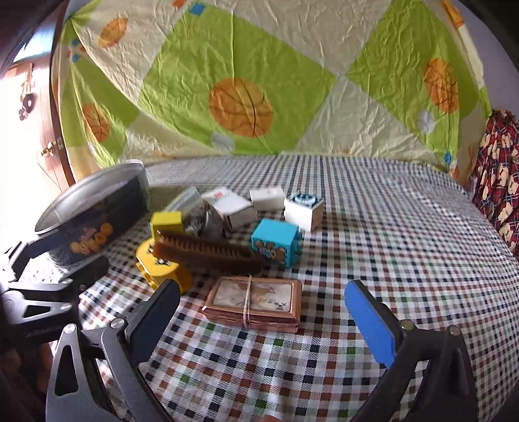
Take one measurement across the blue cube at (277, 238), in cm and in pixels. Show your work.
Physical size ≈ 4.0 cm
Edge pixels: (270, 260), (284, 222)
Apparent size = √((284 - 270)² + (260 - 222)²) = 40 px
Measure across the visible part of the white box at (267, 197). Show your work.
Physical size ≈ 3.4 cm
Edge pixels: (266, 187), (269, 210)
Apparent size = √((269 - 266)² + (210 - 187)²) = 23 px
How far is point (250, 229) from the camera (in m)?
0.24
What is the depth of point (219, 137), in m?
0.48
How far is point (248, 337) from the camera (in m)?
0.13
